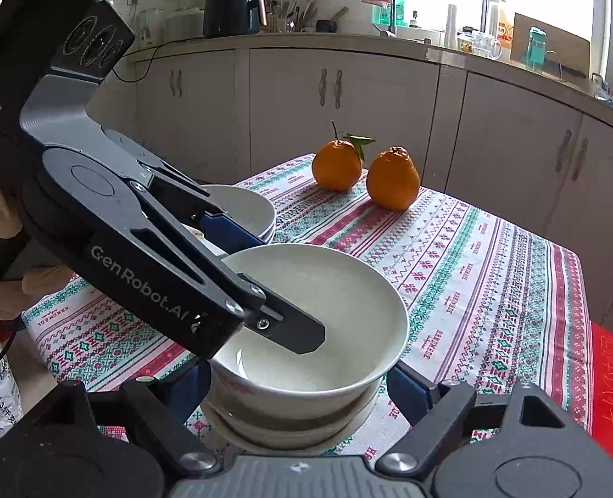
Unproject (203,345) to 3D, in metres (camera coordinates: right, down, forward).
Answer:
(-0.030, 0.028, 0.093)

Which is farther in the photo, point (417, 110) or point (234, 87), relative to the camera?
point (234, 87)

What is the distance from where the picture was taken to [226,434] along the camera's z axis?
154 millimetres

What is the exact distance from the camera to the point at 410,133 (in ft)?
3.48

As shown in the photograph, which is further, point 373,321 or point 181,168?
point 181,168

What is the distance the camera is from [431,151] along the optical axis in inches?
41.34

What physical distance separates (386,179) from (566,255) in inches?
13.29

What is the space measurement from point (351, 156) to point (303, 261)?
0.36 m

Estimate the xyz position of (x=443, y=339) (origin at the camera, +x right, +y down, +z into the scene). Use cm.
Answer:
(12.8, 8.2, 29.4)

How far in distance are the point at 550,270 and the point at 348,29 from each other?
1.49 meters

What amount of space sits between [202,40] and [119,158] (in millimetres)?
1502

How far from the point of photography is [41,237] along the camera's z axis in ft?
0.24

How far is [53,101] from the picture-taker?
0.10m

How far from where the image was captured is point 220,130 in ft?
4.88

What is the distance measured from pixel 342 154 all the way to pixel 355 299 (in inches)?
14.55

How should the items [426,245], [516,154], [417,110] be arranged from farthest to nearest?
[417,110] → [516,154] → [426,245]

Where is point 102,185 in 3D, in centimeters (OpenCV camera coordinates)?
(-6.4, -2.2, 9.4)

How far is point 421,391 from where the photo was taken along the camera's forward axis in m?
0.10

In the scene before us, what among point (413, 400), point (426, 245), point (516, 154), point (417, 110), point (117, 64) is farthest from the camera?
point (117, 64)

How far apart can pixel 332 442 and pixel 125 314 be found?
0.24m

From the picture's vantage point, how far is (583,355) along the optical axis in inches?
10.74

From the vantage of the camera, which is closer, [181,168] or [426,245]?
[426,245]

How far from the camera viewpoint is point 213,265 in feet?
0.36
